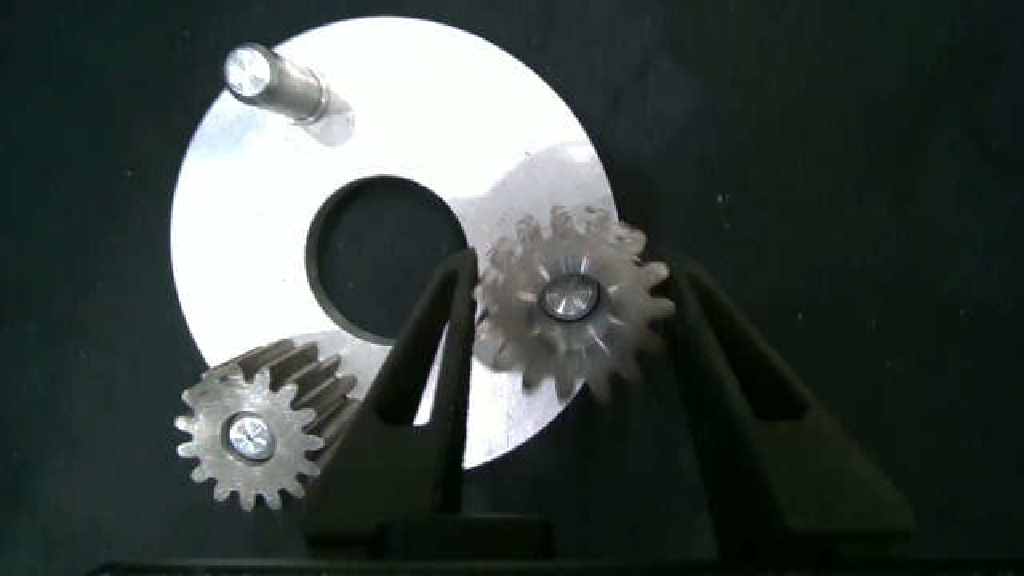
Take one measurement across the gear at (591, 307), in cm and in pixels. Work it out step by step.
Actual size: about 3.5 cm
Edge pixels: (486, 270), (649, 328)
Size in the image = sqrt((649 - 486)^2 + (328 - 270)^2) = 173 px
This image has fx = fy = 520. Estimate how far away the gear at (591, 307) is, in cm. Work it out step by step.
Distance from the camera = focal length * actual size / size in the image = 520 * 3.5 / 173 = 10.5 cm
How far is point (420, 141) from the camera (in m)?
0.149
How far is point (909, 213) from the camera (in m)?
0.146
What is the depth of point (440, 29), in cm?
14.4
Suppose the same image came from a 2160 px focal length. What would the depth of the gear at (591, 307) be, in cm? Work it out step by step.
Distance from the camera = focal length * actual size / size in the image = 2160 * 3.5 / 173 = 43.7 cm
